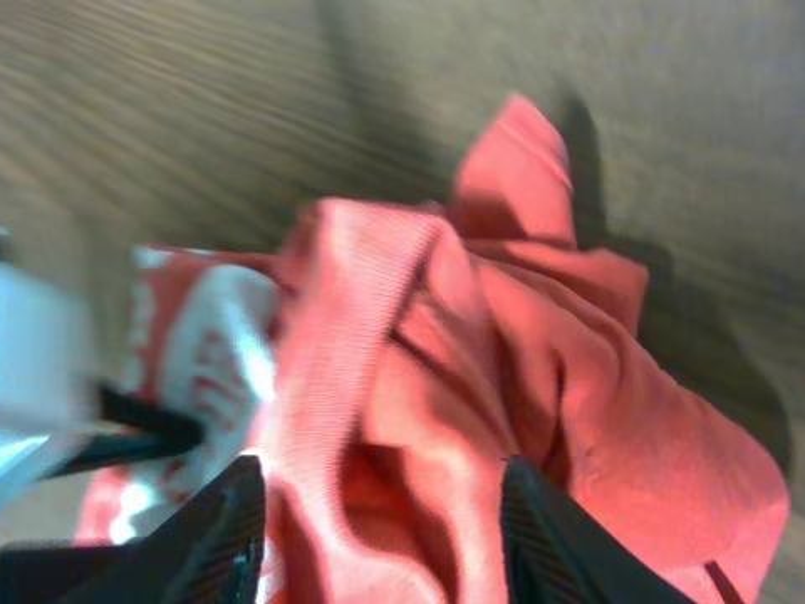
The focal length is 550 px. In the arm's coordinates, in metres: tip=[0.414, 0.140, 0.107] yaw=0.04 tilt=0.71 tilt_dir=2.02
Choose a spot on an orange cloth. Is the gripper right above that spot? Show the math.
Orange cloth: at (465, 361)
Going straight down, the gripper lands at: (447, 471)
Gap right in the picture ≈ 0.005 m
Gap up in the picture ≈ 0.029 m
Picture right, in the arm's axes = (cos(yaw), sin(yaw)) = (cos(0.04), sin(0.04)) = (0.999, 0.040)
Picture up, in the arm's axes = (-sin(yaw), cos(yaw)) = (-0.040, 0.999)
Move = gap right × picture right + gap up × picture up = 0.005 × (0.999, 0.040) + 0.029 × (-0.040, 0.999) = (0.004, 0.029) m
New position = tip + move = (0.414, 0.140) + (0.004, 0.029) = (0.418, 0.169) m
Length of the move = √(0.004² + 0.029²) = 0.029 m
Lined up (within 0.02 m)? 0.029 ≥ 0.02, so no
